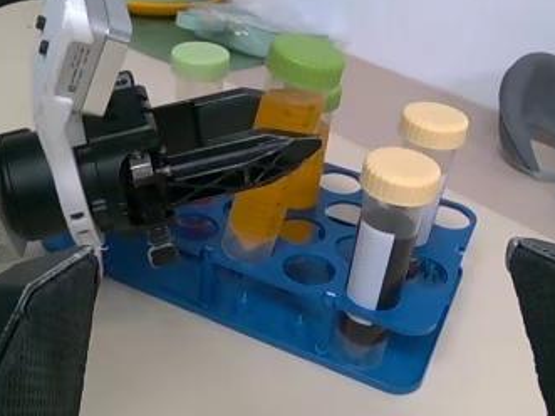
How far apart, point to point, are point (210, 37) and point (103, 225)?
1: 0.30 m
2: 0.50 m
2: 0.50 m
How far apart, point to point, are point (300, 26) and point (540, 78)?
1: 0.32 m
2: 0.19 m
3: 0.89 m
4: 0.54 m
1: 0.32 m
How far apart, point to point, are point (284, 98) and point (277, 239)?
1: 0.14 m
2: 0.08 m
3: 0.25 m
2: 0.08 m
Which is closer: point (210, 37), point (284, 98)?
1: point (210, 37)
2: point (284, 98)
2: point (284, 98)
